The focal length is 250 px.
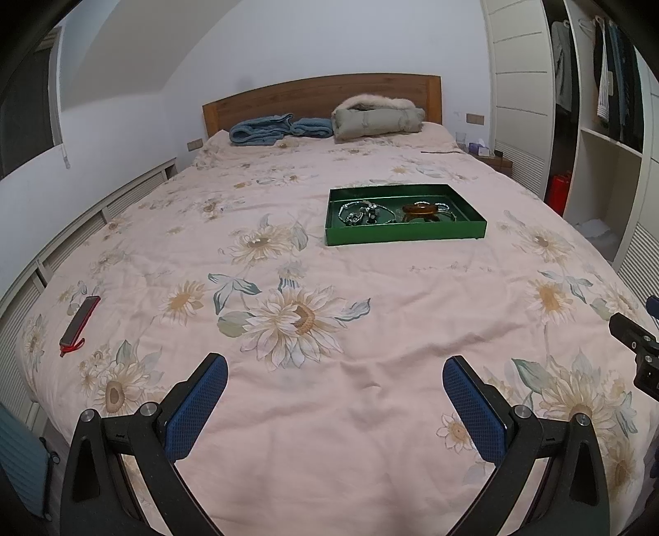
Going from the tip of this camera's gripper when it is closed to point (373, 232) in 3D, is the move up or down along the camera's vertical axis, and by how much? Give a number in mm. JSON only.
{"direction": "up", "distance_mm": 116}

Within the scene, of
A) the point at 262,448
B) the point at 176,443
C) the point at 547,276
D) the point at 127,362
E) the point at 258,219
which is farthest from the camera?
the point at 258,219

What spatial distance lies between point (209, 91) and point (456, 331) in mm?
2318

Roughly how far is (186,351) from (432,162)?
101.8cm

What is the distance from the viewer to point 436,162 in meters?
0.89

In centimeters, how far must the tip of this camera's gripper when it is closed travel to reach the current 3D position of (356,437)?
12.3

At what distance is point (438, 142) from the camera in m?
1.19

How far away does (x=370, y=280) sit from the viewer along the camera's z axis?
0.36 metres

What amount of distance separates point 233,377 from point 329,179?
0.67 meters

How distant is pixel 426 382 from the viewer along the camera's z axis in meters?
0.23

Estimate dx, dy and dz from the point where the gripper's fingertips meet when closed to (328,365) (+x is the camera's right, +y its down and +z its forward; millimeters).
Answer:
(-6, 53, 125)

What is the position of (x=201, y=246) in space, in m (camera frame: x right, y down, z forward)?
(-0.290, -0.074, 0.494)

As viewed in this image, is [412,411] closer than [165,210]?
Yes

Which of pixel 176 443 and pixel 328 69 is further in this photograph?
pixel 328 69

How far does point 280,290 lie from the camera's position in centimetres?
35.3

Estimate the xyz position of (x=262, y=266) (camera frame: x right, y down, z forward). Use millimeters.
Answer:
(-119, -23, 405)

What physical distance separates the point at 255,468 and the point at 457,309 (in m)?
0.29

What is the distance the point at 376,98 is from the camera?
126.1 centimetres

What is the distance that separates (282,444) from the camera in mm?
193

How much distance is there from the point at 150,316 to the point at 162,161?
213.1cm

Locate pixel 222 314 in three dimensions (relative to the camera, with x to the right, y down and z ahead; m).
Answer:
(-0.154, 0.046, 0.323)

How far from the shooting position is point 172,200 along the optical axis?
35.35 inches

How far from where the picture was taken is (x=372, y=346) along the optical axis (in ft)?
0.88

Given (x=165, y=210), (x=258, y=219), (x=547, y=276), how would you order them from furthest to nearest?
1. (x=165, y=210)
2. (x=258, y=219)
3. (x=547, y=276)

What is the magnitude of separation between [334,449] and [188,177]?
1.50 meters

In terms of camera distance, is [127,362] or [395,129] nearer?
[127,362]

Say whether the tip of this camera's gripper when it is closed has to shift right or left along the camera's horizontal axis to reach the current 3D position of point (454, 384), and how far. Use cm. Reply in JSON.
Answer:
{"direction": "right", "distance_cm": 5.4}
